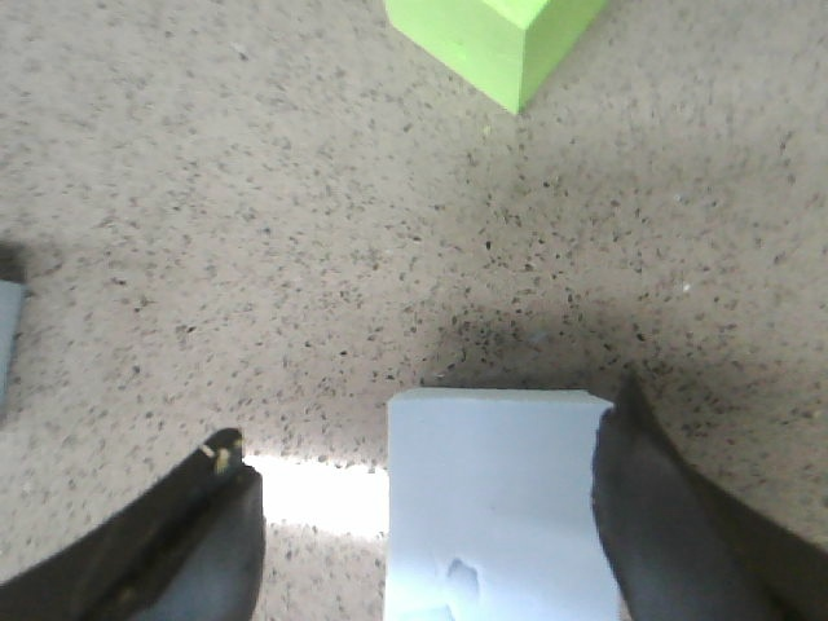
State the distance between the gripper fingertips and the block at pixel x=505, y=45. Answer in cm.
Answer:
13.1 cm away.
